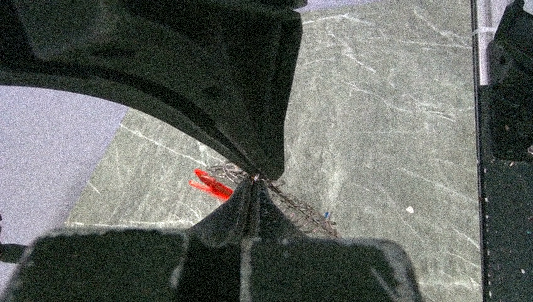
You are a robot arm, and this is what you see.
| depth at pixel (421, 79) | 43 cm. |
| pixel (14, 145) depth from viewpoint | 48 cm. |
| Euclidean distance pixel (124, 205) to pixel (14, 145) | 21 cm. |
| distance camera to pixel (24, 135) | 49 cm. |
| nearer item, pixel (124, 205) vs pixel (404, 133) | Pixel (404, 133). |
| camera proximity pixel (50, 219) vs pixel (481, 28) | Pixel (481, 28). |
